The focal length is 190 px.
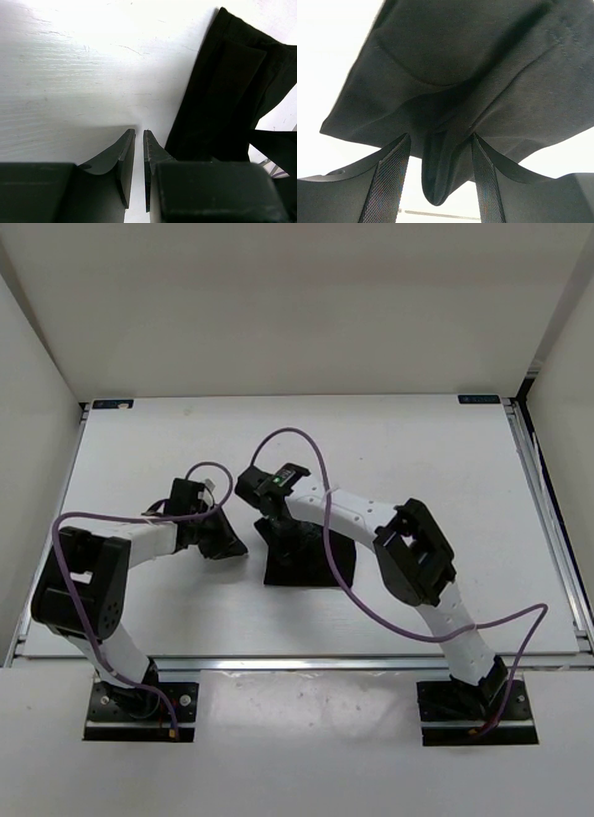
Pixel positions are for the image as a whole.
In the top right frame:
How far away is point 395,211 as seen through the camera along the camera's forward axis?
10.9 cm

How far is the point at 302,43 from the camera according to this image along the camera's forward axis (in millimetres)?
116

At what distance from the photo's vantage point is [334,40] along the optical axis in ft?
0.38

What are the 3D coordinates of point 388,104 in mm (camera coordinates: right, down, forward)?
(-39, -5, 132)

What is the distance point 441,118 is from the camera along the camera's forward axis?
0.475 ft

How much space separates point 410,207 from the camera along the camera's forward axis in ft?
0.98

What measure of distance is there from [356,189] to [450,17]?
87 millimetres

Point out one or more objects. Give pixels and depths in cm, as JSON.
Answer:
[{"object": "clothing", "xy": [463, 55], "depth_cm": 11.2}]

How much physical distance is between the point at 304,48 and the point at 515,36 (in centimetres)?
12.4

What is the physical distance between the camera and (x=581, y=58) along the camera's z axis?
0.12 metres

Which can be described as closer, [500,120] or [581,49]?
[581,49]

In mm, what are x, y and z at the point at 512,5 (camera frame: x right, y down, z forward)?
(33, -52, 94)

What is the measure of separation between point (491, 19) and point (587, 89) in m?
0.09

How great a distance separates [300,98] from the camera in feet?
0.46

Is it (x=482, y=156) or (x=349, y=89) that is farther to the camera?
(x=349, y=89)

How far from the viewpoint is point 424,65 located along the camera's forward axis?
0.374 ft

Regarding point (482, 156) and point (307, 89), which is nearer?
point (482, 156)

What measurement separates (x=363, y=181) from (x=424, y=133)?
88 mm
